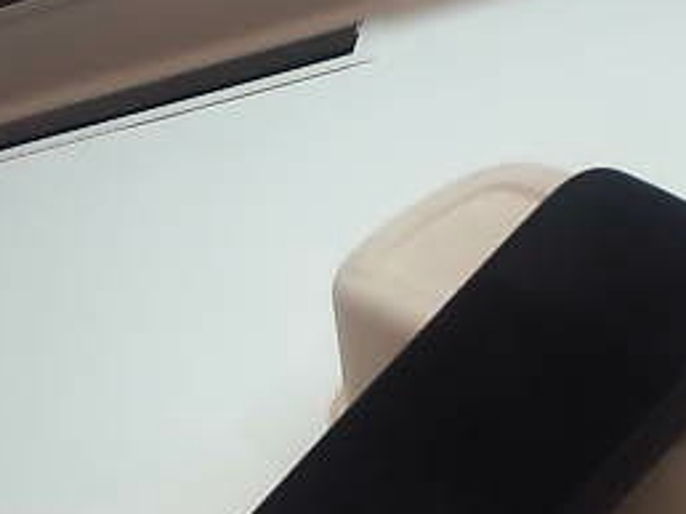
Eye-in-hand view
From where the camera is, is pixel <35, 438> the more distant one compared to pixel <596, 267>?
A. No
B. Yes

B

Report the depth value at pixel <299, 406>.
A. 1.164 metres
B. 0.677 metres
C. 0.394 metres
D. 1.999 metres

C

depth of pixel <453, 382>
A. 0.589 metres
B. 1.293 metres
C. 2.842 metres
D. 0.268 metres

D

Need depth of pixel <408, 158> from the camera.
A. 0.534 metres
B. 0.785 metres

A

